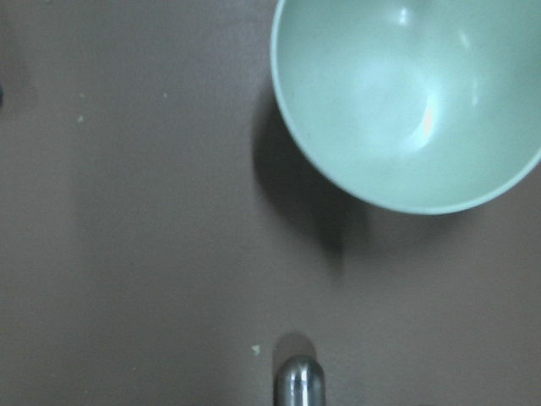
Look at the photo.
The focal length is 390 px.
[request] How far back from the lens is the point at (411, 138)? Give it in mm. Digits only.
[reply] 218
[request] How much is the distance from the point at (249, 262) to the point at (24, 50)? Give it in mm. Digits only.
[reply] 166
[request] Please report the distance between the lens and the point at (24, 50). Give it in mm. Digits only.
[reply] 209
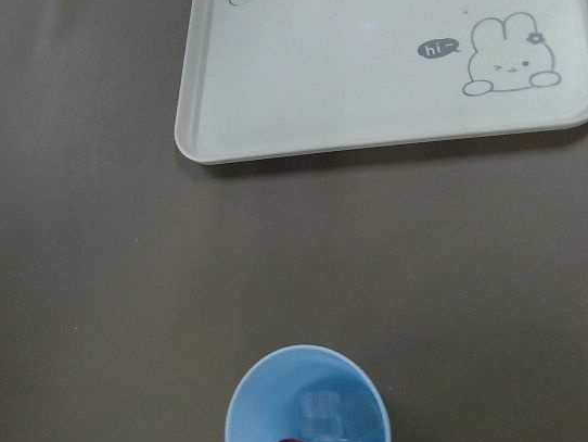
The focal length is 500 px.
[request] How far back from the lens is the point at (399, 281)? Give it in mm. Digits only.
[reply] 319
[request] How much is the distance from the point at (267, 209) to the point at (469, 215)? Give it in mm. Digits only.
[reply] 137
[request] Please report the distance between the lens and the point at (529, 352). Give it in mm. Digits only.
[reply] 285
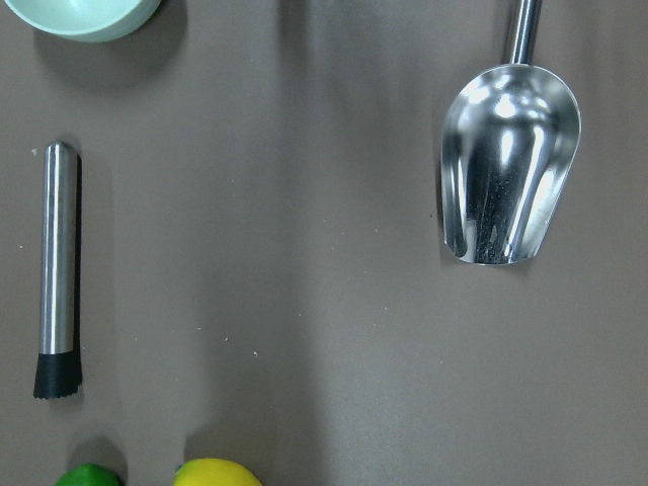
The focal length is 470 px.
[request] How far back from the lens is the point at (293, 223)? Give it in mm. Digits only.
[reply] 383
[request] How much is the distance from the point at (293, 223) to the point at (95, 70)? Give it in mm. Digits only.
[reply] 213
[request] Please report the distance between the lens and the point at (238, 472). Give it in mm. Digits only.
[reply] 362
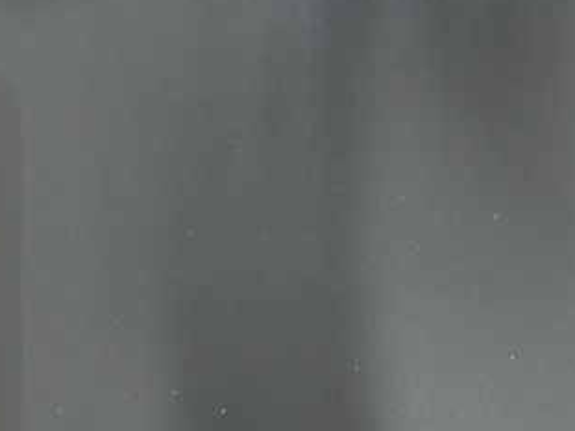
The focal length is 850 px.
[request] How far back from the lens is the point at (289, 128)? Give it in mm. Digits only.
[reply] 393
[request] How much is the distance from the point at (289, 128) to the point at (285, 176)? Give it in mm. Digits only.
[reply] 22
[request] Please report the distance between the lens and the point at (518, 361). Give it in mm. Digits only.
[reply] 370
